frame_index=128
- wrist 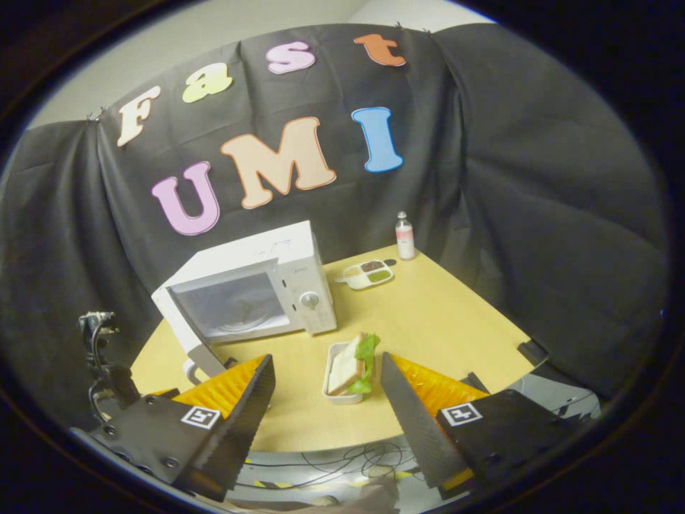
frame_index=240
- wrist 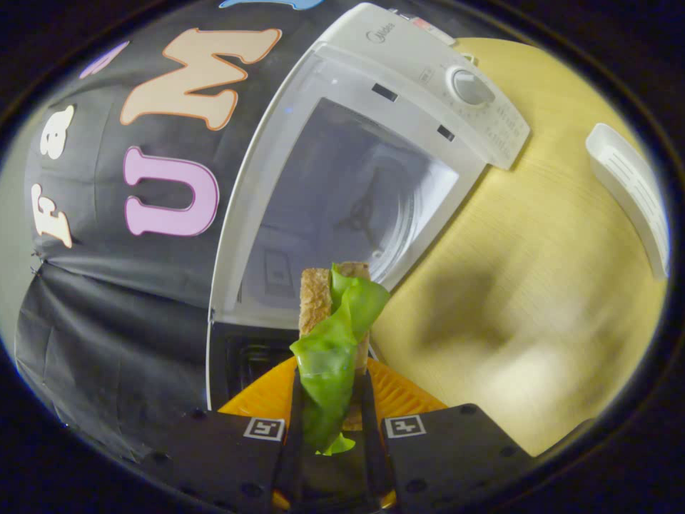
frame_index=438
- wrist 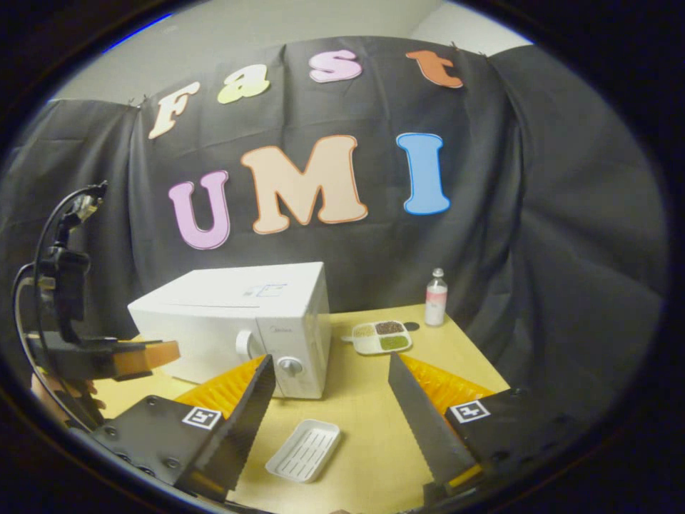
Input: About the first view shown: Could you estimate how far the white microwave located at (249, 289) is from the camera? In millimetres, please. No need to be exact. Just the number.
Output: 727
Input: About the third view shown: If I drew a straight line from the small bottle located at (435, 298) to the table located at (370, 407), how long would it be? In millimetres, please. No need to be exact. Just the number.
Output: 377
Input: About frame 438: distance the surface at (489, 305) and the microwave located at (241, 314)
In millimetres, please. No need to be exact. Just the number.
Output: 885
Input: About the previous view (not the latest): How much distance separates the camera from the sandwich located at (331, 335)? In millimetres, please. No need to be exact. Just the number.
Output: 97
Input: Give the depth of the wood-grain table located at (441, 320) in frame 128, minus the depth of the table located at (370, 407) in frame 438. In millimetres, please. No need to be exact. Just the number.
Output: 167
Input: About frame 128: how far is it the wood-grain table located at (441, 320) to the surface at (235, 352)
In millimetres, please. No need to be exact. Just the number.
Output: 560
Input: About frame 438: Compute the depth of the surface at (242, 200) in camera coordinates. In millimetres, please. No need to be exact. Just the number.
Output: 663
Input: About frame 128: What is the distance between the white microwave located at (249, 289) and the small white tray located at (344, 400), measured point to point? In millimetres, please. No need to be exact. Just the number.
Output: 537
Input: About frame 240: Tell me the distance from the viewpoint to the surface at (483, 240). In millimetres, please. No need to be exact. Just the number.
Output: 236
